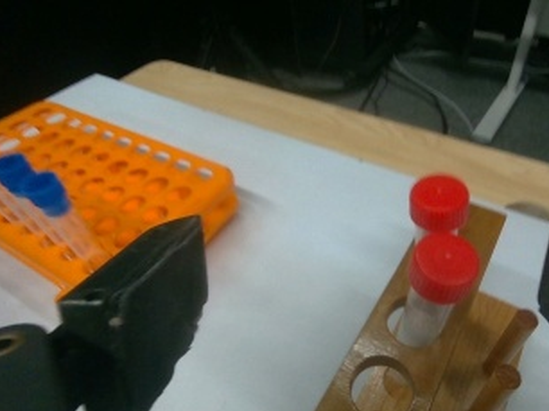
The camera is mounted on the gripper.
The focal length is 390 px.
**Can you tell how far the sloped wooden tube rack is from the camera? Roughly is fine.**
It's about 0.14m away.

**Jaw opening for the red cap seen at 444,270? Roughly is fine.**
I'd put it at 0.02m.

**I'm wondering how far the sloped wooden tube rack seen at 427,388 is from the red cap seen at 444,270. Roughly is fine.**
Close to 0.05m.

